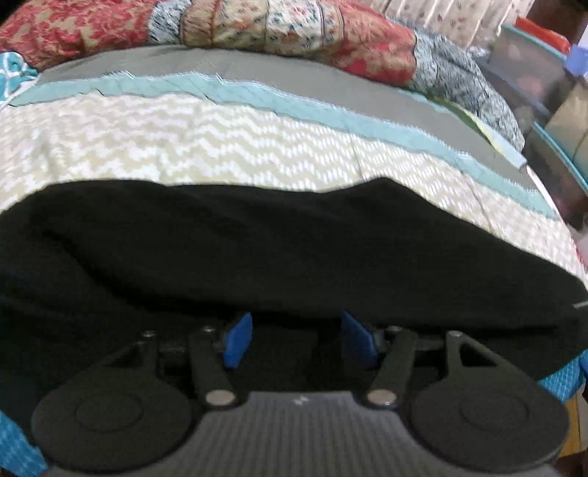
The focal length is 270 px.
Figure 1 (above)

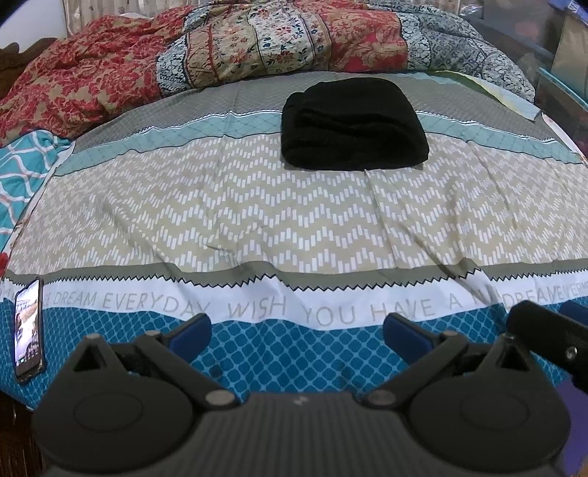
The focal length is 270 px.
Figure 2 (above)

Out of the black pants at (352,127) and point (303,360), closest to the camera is point (303,360).
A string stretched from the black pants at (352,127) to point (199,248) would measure 250 millimeters.
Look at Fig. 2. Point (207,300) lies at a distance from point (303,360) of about 112 millimeters.
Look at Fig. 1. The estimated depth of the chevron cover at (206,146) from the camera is 266 millimeters.
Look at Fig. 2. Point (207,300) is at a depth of 260 millimeters.
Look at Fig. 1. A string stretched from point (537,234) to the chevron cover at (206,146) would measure 580 millimeters.
